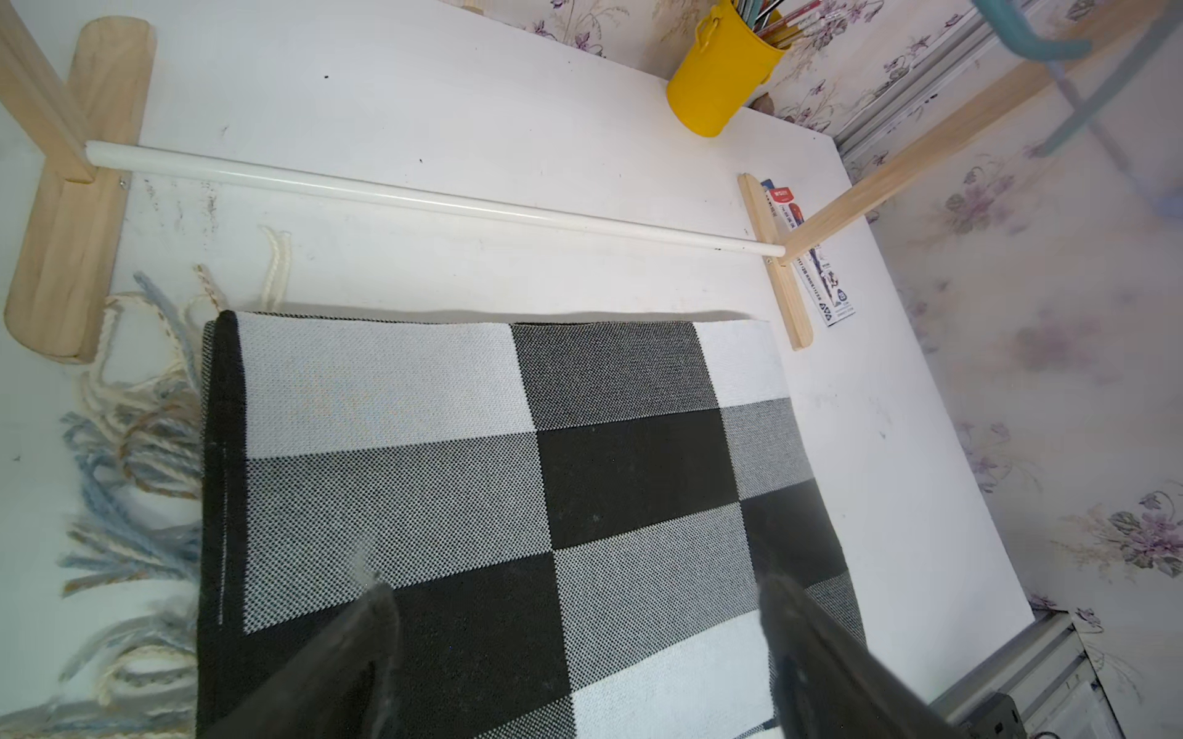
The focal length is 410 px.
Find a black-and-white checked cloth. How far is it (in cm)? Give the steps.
Position in the image: (564, 478)
Endpoints: (204, 523), (833, 533)
Size in pixels = sqrt((833 - 204)^2 + (533 - 523)^2) = 629 px
Real size: about 44.8 cm
Depth = focal length * real size / size in pixels = 410 * 44.8 / 629 = 29.2 cm
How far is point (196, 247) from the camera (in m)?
0.253
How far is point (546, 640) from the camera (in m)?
0.246
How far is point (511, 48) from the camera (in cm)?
43.2
